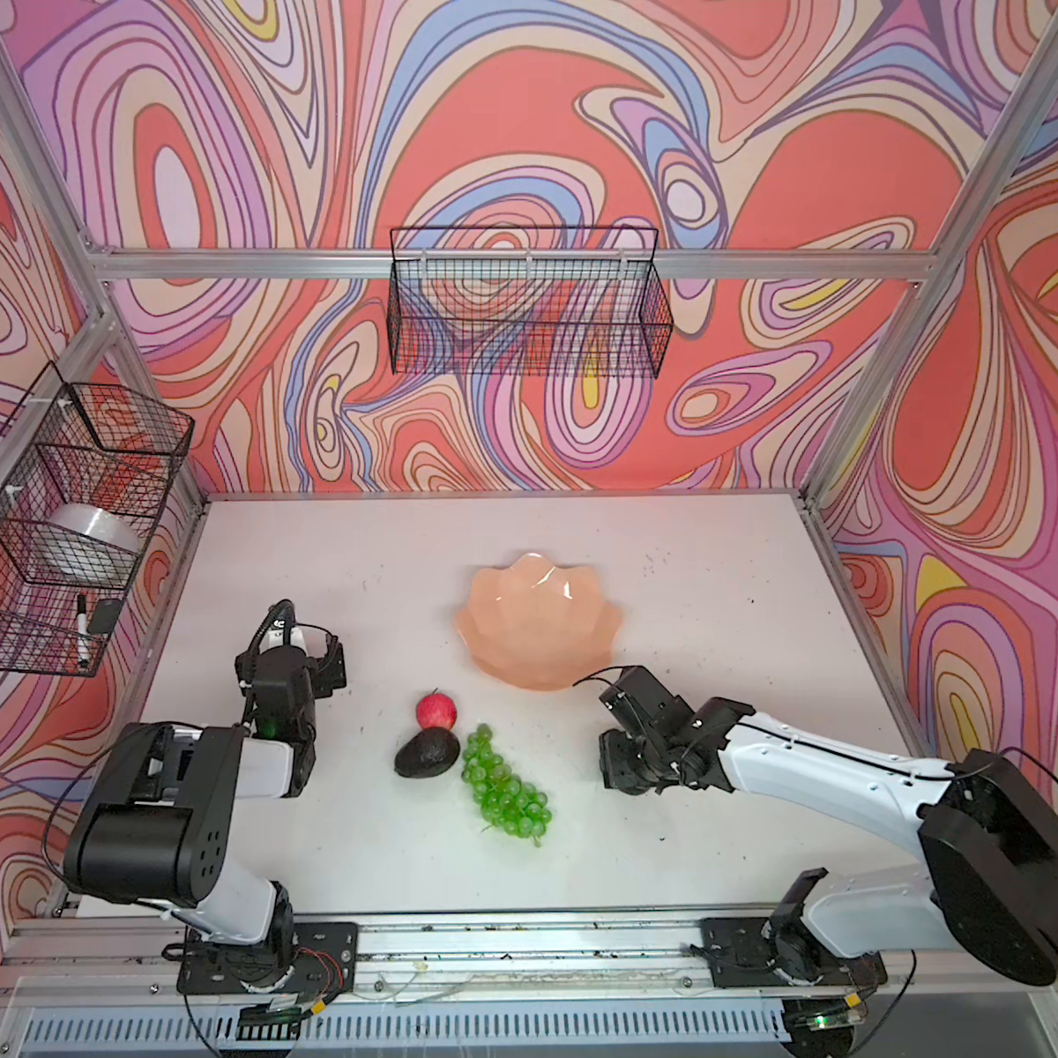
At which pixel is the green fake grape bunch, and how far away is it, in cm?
(518, 808), 82.2 cm
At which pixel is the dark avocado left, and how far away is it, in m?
(428, 752), 0.854 m
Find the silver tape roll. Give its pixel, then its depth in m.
(120, 532), 0.753 m
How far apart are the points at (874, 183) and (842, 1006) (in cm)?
101.4
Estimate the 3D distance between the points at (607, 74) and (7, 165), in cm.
73.2
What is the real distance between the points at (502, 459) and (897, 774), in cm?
86.0
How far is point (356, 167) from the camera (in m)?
0.850
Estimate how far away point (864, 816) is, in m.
0.504
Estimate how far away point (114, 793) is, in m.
0.475
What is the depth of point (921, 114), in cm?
80.8
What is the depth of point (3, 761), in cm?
76.6
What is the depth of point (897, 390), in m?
1.045
